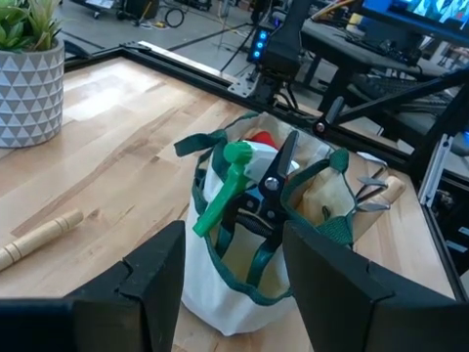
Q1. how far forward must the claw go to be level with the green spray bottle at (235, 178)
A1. about 4.3 inches

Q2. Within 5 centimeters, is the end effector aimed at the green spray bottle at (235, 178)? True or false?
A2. true

